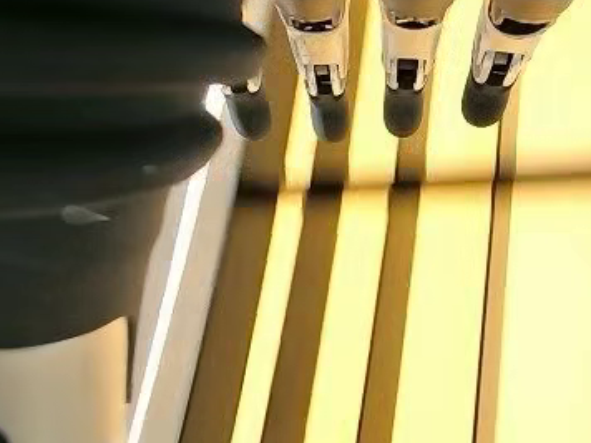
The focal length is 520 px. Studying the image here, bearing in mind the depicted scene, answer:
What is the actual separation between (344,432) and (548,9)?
2.373 feet

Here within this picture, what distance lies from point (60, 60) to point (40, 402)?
0.166 feet

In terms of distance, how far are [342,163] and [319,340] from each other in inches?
11.62

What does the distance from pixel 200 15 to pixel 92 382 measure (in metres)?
0.05

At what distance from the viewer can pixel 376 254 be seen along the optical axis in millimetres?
807

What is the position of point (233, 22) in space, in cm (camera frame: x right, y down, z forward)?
(-0.7, -2.2, 6.4)

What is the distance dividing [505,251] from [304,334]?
32.6cm

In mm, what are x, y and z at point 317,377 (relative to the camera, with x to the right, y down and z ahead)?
(34, 239, 783)

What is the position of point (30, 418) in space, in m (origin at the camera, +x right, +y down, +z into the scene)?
(-0.040, 0.030, 0.080)

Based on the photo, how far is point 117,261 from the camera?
0.239ft

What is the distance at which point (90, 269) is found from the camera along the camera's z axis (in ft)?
0.23

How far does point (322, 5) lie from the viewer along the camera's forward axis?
125 millimetres

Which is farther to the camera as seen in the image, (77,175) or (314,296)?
(314,296)

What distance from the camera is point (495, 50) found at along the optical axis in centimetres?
14.0

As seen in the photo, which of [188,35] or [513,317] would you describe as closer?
[188,35]

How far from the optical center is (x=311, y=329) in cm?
81.4

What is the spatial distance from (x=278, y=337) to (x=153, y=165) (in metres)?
0.79

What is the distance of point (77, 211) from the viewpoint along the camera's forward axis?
2.50 inches

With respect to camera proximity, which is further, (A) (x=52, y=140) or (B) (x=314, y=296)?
(B) (x=314, y=296)

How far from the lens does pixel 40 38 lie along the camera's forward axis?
5.4cm

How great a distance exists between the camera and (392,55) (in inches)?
6.18
